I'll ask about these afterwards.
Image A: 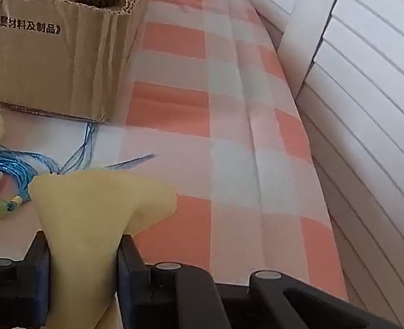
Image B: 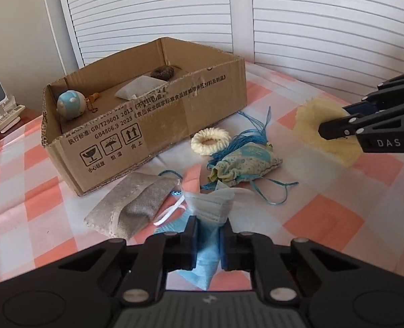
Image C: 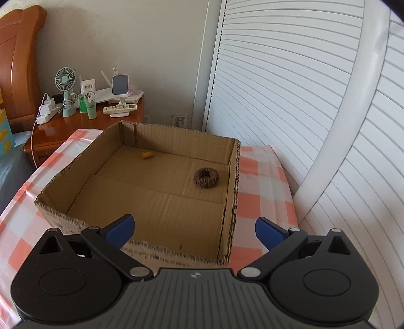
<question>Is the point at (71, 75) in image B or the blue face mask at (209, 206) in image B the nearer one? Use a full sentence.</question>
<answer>Out of the point at (71, 75) in image B and the blue face mask at (209, 206) in image B, closest to the camera is the blue face mask at (209, 206) in image B.</answer>
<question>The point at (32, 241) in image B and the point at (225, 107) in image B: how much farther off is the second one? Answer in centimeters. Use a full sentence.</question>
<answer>The camera's distance to the point at (225, 107) in image B is greater than its distance to the point at (32, 241) in image B by 9.7 cm.</answer>
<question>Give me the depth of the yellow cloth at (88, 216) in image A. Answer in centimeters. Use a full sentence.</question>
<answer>The yellow cloth at (88, 216) in image A sits 14.0 cm from the camera.</answer>
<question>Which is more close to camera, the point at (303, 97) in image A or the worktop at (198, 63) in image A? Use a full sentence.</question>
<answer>Measured from the camera, the closer of the point at (303, 97) in image A and the worktop at (198, 63) in image A is the worktop at (198, 63) in image A.</answer>
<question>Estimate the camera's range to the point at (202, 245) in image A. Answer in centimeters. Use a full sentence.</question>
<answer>The distance between the camera and the point at (202, 245) in image A comes out to 23.0 cm.</answer>
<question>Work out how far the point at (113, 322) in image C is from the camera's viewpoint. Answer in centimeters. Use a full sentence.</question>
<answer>The point at (113, 322) in image C sits 3.2 cm from the camera.</answer>
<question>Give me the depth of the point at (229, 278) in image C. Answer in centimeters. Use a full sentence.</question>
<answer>From where the picture was taken, the point at (229, 278) in image C is about 5.2 cm away.</answer>
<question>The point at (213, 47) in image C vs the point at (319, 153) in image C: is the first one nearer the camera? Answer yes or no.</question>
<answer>No.</answer>
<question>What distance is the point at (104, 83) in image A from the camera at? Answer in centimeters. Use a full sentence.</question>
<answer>The depth at the point at (104, 83) in image A is 25.6 cm.</answer>
